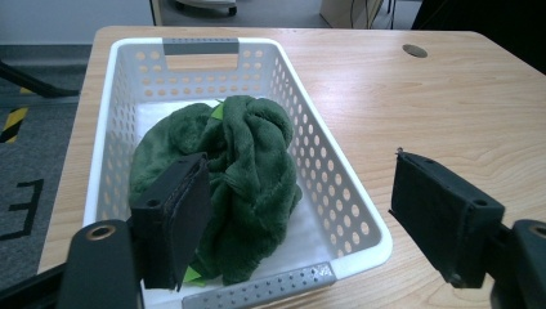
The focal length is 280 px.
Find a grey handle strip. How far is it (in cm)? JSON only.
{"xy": [177, 46], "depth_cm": 29.1}
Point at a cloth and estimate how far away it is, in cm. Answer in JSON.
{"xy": [244, 137], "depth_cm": 19.3}
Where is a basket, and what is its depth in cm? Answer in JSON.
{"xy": [336, 245], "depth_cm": 22.7}
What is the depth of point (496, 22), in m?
1.021
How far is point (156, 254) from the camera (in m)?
0.068
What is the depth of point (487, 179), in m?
0.329
